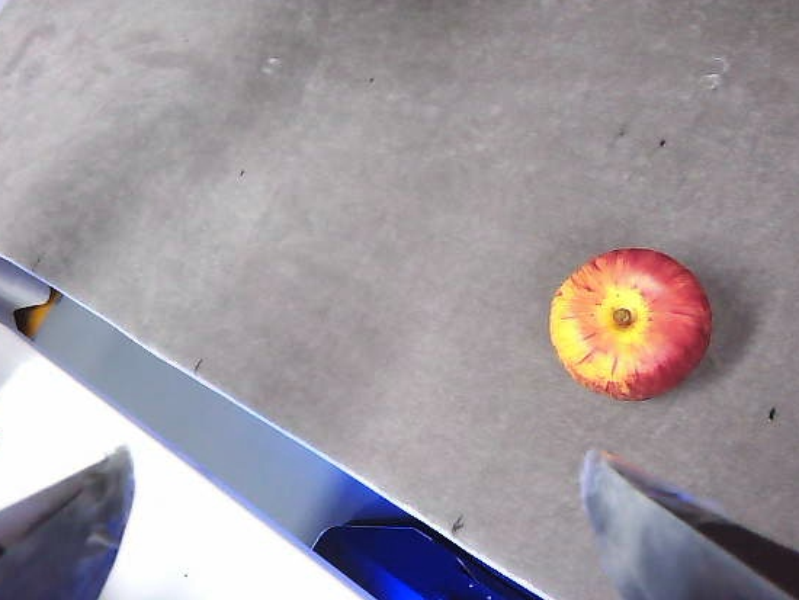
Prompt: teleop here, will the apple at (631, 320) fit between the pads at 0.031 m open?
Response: No

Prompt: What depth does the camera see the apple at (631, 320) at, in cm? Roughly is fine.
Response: 30 cm

